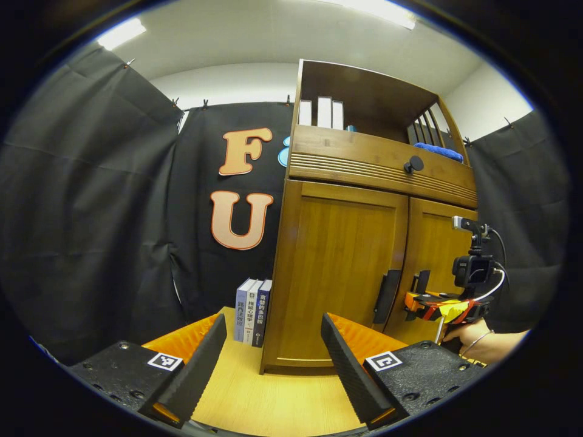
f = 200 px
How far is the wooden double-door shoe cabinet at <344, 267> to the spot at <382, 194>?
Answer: 0.185 metres
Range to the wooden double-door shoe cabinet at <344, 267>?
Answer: 0.362 metres
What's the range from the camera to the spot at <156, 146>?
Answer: 0.755 metres
